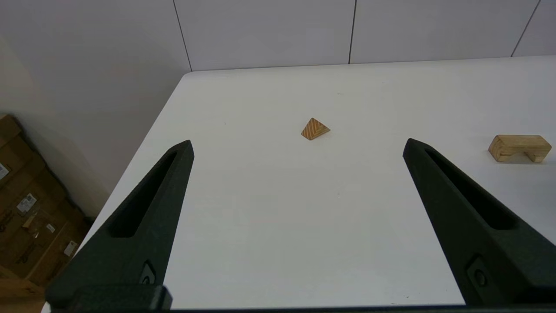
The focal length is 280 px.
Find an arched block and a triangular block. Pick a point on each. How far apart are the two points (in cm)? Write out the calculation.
Arched block: pixel (519, 147), depth: about 38.9 cm
Triangular block: pixel (315, 128), depth: about 47.0 cm
Difference in the image plane: about 27.9 cm
Depth difference = 47.0 - 38.9 = 8.1 cm
Distance = sqrt(difference in the image plane^2 + depth difference^2) = sqrt(27.9^2 + 8.1^2) = 29.1 cm
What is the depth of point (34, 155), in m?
0.935
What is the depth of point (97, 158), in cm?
91.4
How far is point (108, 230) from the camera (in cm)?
7.1
